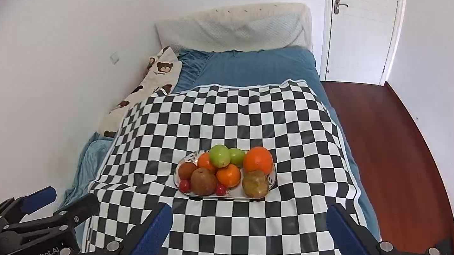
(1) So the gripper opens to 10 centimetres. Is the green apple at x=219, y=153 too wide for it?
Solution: No.
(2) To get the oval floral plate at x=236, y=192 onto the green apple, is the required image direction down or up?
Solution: Up.
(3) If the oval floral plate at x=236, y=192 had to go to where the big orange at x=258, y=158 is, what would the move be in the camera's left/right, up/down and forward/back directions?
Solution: 5.3 centimetres right / 8.8 centimetres up / 0.6 centimetres back.
